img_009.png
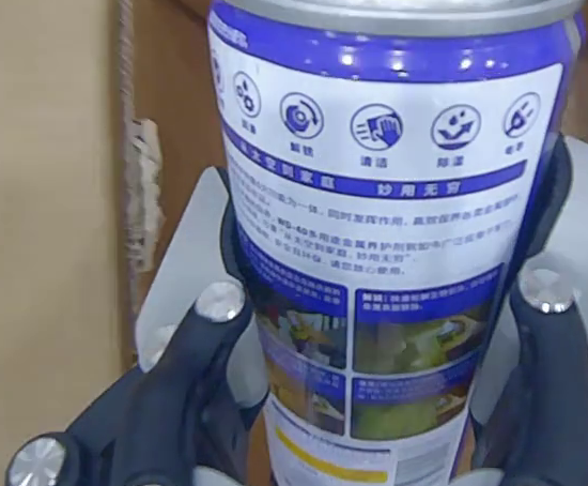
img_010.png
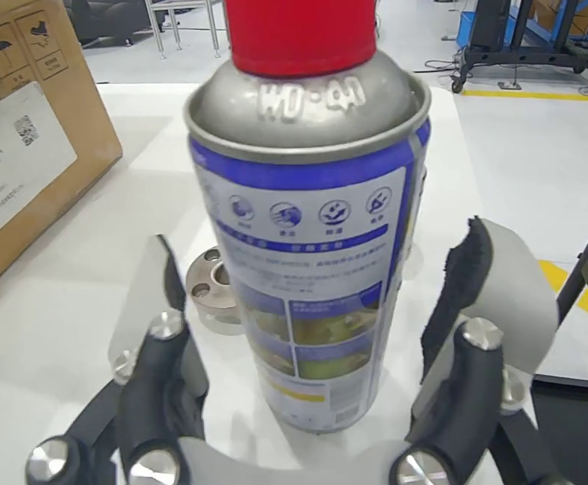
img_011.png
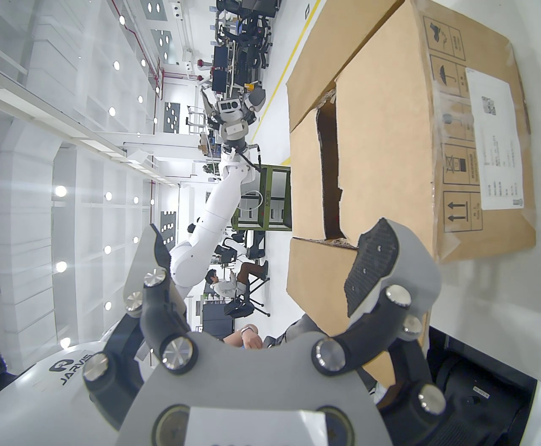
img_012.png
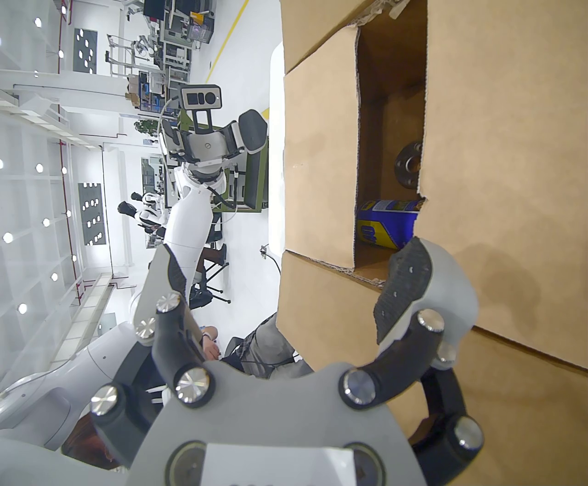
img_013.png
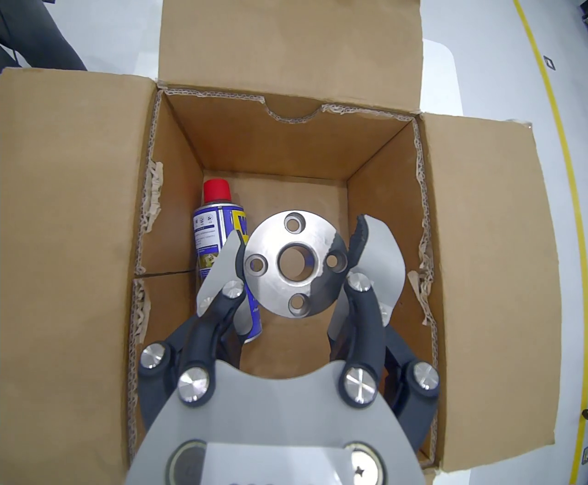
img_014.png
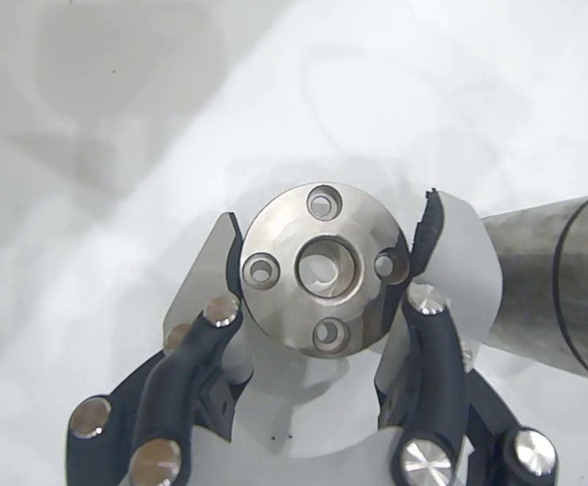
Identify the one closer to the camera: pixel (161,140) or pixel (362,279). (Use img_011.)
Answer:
Pixel (362,279).
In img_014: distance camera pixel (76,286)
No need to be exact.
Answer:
~13 cm.
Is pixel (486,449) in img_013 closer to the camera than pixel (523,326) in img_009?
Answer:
Nope.
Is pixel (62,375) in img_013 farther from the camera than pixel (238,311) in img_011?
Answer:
Nope.
